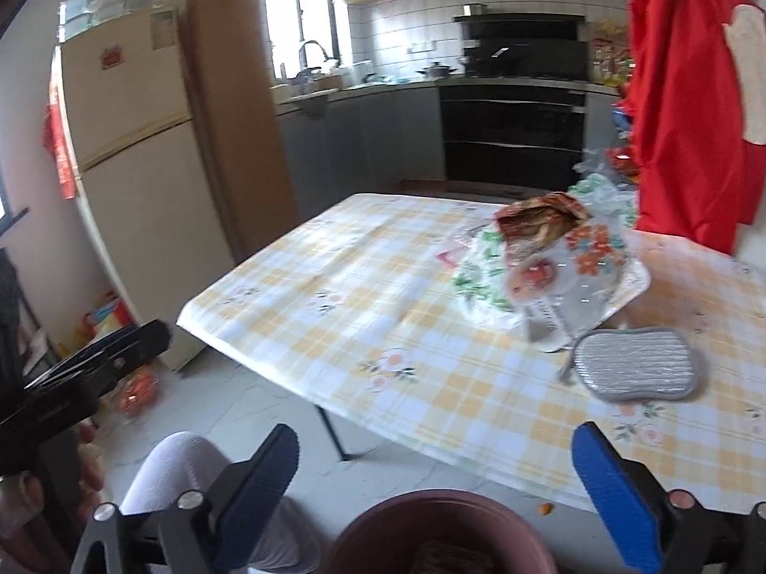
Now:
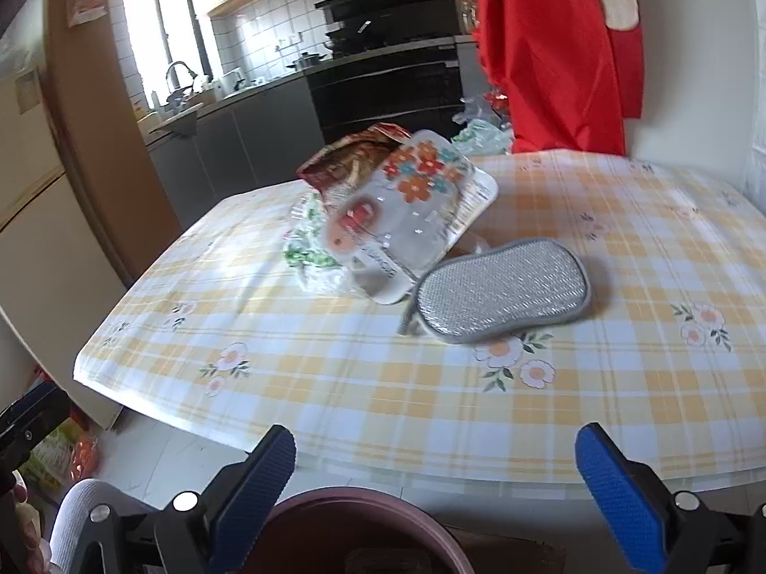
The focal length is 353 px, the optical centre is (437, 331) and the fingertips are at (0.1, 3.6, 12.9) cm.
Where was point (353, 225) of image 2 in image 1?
[534, 280]
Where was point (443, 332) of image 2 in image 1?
[592, 388]
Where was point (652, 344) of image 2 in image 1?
[728, 430]
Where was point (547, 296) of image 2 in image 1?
[666, 377]
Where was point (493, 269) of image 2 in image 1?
[633, 346]
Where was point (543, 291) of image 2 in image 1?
[664, 373]
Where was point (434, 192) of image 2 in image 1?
[601, 271]
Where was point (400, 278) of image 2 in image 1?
[559, 333]
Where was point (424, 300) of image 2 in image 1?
[580, 359]
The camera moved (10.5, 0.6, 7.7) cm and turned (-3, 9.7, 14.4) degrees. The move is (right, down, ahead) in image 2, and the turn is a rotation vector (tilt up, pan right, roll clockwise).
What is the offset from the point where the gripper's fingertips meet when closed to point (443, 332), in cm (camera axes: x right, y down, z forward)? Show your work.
Match in image 1: (592, 388)
Lens distortion: too large to triangulate
Depth ~ 29.0 cm
Right of the camera = (x - centre x) * depth / focal length = (443 - 437) * 29.0 / 353 = 0.5 cm
Down from the camera = (y - centre y) * depth / focal length = (332 - 331) * 29.0 / 353 = 0.1 cm
Offset = (right, down, depth) - fingertips = (0.5, 0.1, 29.0) - (0.1, 3.6, 12.9) = (0.4, -3.5, 16.1) cm
Would closing now pinch that exact spot? no
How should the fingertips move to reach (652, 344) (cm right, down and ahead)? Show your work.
Match in image 1: (728, 430)
Lens distortion: too large to triangulate
Depth ~ 25.8 cm
Right of the camera ~ 18.3 cm
Down from the camera ~ 1.1 cm
Offset = (right, down, depth) - fingertips = (18.3, 1.1, 25.8) - (0.1, 3.6, 12.9) = (18.2, -2.5, 12.9) cm
Would closing now pinch that exact spot? no
